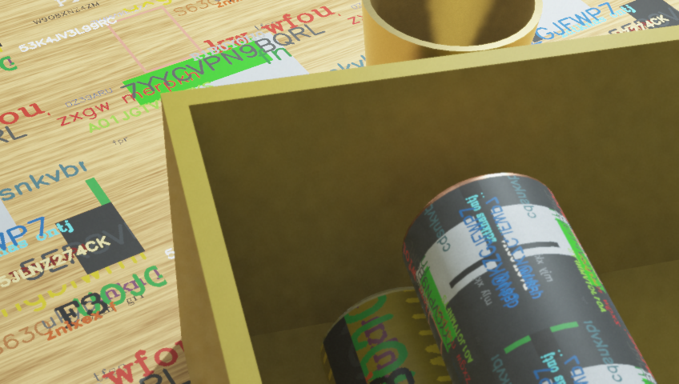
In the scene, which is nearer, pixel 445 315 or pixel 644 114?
pixel 445 315

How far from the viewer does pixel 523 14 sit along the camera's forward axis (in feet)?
1.504

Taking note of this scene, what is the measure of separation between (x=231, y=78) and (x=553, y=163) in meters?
0.194

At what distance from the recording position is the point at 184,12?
0.586 metres

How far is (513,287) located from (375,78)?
83 mm

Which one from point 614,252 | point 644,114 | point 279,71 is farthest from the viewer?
point 279,71

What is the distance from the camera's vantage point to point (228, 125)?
35.8 centimetres

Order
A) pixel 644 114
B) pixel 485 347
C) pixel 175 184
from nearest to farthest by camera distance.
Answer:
pixel 485 347 < pixel 175 184 < pixel 644 114

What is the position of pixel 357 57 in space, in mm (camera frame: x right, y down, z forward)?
(9, -67, 565)

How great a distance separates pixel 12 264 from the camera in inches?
18.04

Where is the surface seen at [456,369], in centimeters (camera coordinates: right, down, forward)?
(3.4, 5.1, 33.0)

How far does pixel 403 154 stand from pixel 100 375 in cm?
14.0

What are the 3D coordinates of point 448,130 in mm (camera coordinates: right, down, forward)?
(37, -21, 384)

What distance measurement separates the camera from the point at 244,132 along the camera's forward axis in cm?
36.1

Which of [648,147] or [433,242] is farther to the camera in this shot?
[648,147]

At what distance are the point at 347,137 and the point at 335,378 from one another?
0.263 feet

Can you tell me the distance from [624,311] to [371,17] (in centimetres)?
15.2

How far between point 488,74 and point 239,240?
10.2 centimetres

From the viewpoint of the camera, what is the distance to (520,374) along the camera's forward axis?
30.8cm

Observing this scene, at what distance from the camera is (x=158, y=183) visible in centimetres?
49.5

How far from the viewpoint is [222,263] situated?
302 mm

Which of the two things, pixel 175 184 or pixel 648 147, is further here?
pixel 648 147

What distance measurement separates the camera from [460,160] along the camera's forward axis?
0.396 metres
